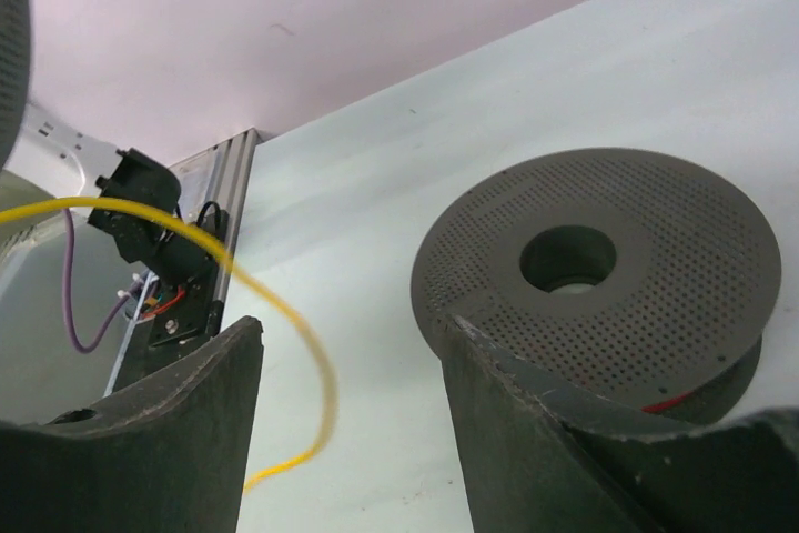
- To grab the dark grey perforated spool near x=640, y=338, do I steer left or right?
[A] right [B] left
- [A] right
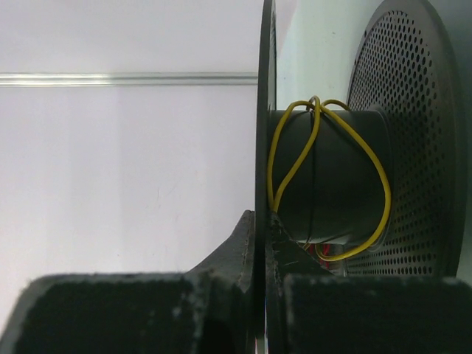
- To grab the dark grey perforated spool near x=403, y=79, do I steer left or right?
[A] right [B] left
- [A] right
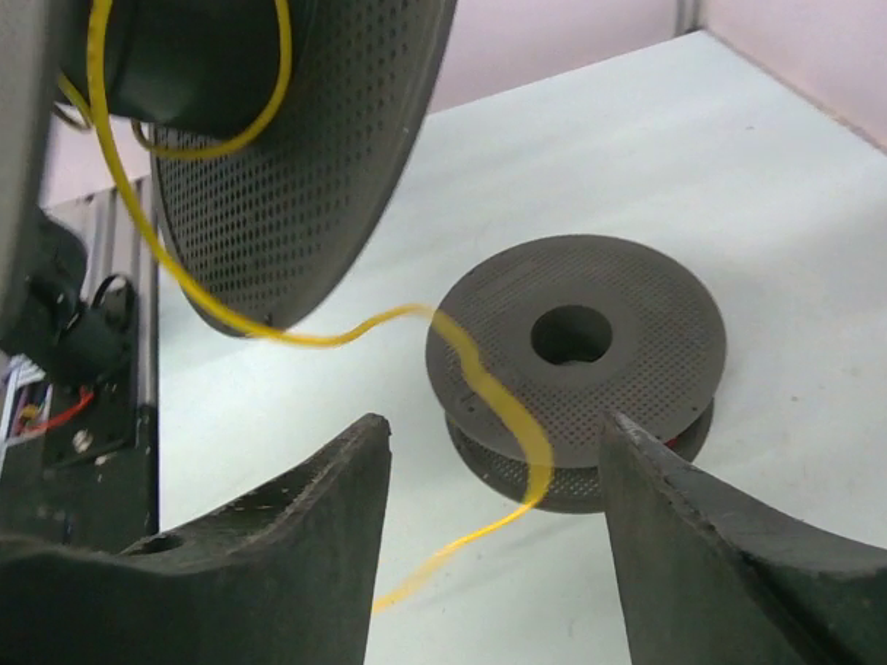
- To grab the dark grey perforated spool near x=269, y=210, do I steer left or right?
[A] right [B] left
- [B] left
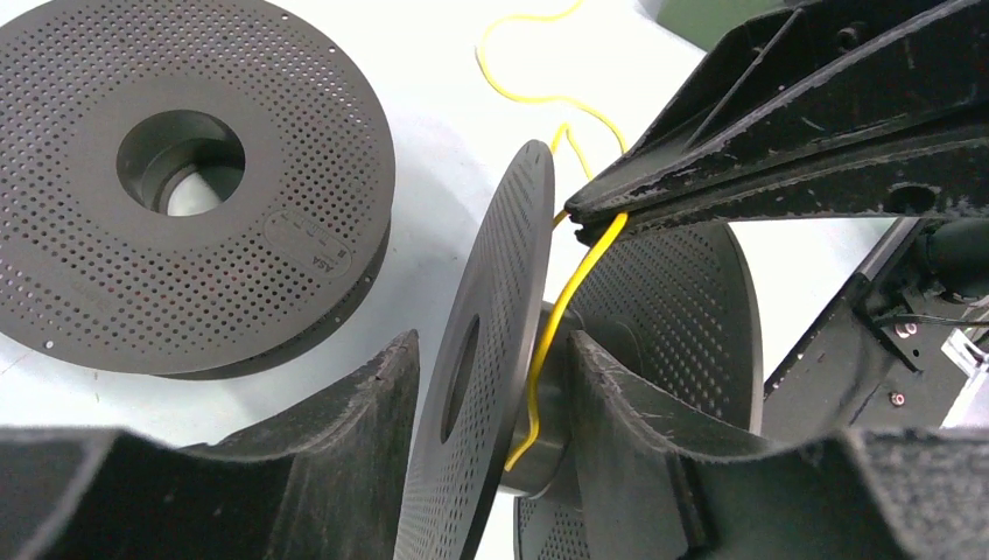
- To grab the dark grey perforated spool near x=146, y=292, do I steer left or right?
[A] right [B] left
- [B] left
